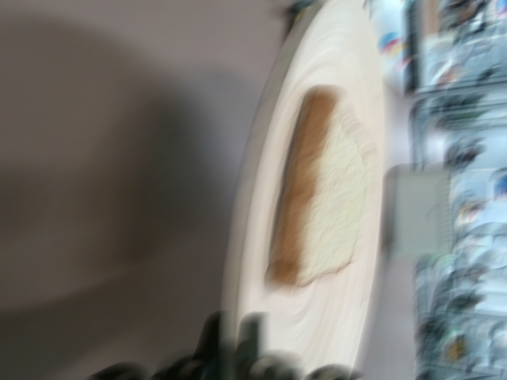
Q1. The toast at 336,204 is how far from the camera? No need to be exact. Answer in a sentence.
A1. The image puts the toast at 336,204 at a depth of 253 mm.

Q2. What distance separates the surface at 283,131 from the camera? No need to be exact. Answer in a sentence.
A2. The scene depth at the surface at 283,131 is 194 mm.

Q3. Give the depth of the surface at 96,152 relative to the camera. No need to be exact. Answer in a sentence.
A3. The scene depth at the surface at 96,152 is 242 mm.

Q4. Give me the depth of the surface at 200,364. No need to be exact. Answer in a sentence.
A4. The image puts the surface at 200,364 at a depth of 118 mm.

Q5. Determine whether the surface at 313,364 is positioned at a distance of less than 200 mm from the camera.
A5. no

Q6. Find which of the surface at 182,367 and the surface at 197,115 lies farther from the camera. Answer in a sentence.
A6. Between the surface at 197,115 and the surface at 182,367, the one that lies farther from the camera is the surface at 197,115.

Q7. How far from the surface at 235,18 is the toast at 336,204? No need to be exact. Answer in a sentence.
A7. The segment joining the toast at 336,204 and the surface at 235,18 has a length of 243 mm.

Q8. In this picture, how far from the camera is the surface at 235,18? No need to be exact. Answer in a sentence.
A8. The range from the camera to the surface at 235,18 is 396 mm.

